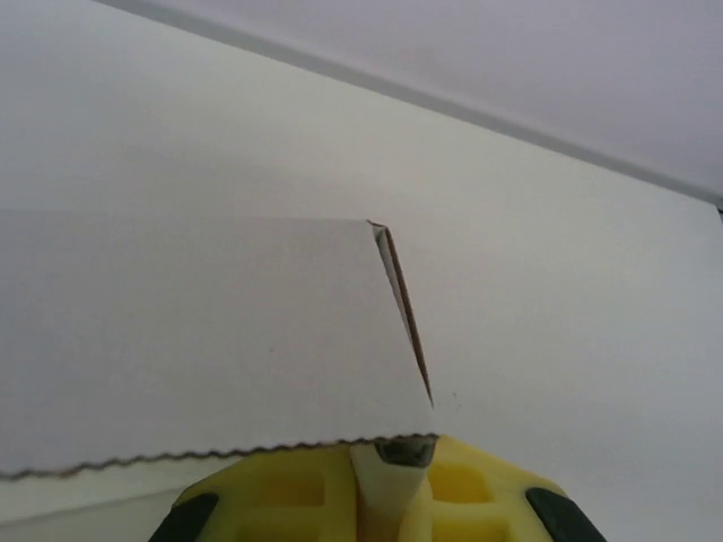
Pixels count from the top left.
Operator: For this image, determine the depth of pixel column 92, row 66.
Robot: Approx. 12.5 inches
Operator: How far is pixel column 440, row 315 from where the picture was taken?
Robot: Approx. 12.5 inches
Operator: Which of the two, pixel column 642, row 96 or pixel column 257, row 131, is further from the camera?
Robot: Pixel column 642, row 96
